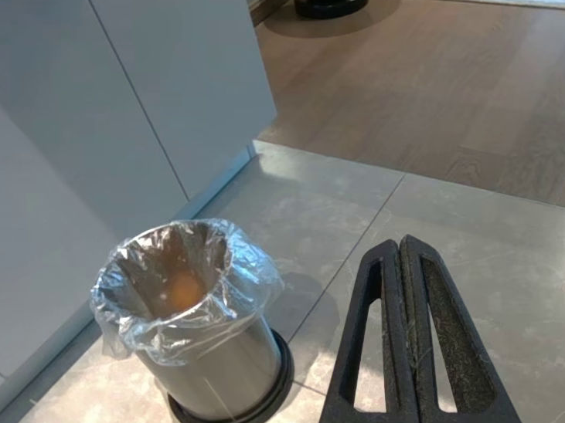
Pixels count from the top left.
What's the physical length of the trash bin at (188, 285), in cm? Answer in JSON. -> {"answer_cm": 35.7}
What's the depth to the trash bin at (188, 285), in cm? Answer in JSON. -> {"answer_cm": 77.5}
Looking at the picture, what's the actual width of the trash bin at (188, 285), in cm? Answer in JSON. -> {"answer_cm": 23.0}
